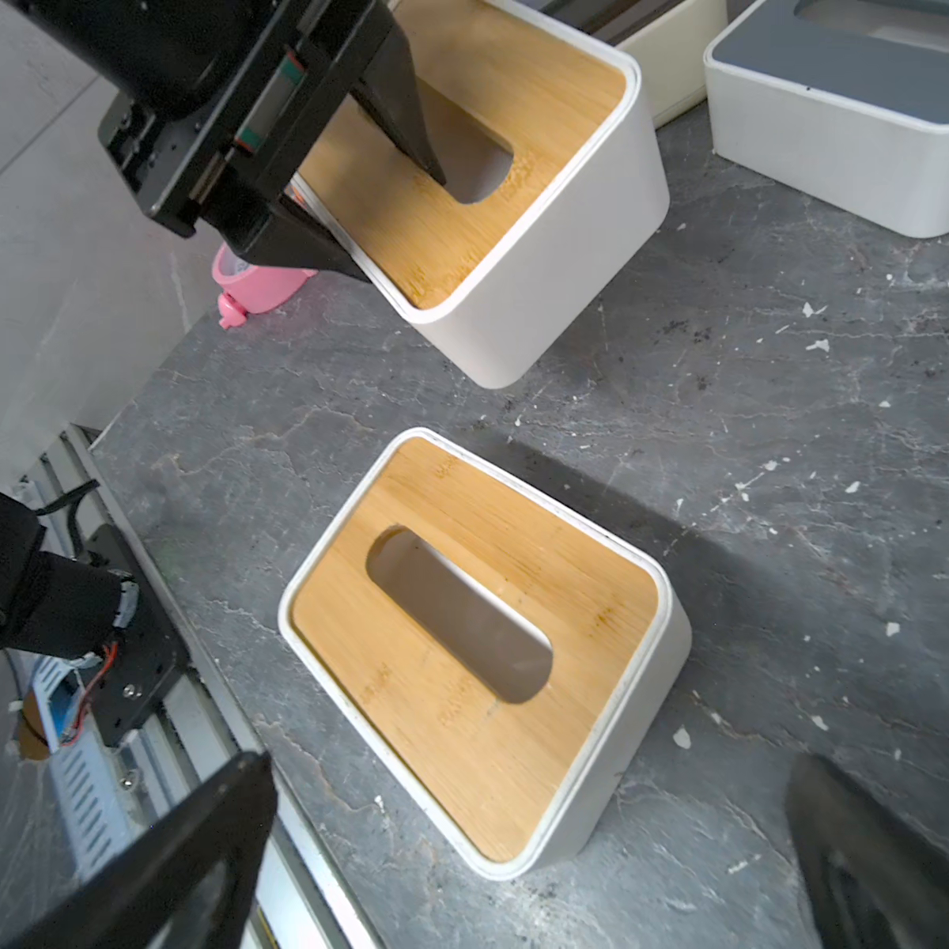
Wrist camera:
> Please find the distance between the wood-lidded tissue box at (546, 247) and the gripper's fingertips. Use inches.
I'd put it at 6.9 in.
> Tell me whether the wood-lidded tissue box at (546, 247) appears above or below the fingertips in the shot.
The wood-lidded tissue box at (546, 247) appears above the fingertips in the shot.
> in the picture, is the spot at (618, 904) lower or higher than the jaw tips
The spot at (618, 904) is lower in the picture.
